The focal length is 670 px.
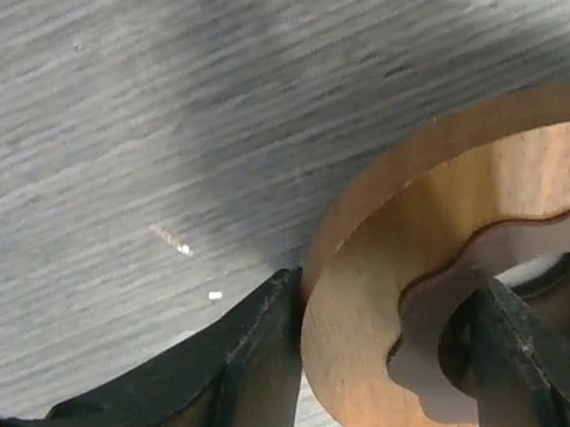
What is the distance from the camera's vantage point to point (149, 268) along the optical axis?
155mm

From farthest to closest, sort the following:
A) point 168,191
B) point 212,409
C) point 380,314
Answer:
1. point 168,191
2. point 380,314
3. point 212,409

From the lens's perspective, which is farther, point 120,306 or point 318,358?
point 120,306

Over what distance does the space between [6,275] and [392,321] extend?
0.285 feet

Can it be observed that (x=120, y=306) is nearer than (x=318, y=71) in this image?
No

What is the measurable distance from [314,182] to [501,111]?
4.9cm

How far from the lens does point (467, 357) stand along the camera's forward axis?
136 mm

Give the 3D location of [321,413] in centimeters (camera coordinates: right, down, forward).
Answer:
(1.1, 5.4, 18.2)

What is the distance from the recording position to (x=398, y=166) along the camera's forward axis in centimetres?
11.0

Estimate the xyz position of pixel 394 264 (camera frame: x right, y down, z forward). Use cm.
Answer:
(2.0, 0.9, 11.7)

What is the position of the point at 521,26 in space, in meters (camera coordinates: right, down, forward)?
(0.045, -0.036, 0.122)

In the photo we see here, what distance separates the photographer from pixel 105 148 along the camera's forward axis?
139 mm

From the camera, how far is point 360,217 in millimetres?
113

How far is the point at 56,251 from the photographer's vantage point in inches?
6.02

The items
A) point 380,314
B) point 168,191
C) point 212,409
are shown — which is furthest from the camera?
point 168,191

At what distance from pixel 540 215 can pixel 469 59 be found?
0.118 ft

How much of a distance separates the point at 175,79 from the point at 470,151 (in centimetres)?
5.9

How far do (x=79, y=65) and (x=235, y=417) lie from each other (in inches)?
2.95

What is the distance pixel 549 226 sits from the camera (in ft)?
0.353

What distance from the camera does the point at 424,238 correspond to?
11.3 cm

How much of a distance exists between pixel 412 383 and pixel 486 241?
0.038 meters

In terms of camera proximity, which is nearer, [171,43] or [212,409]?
[212,409]

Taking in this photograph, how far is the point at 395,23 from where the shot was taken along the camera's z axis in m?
0.122
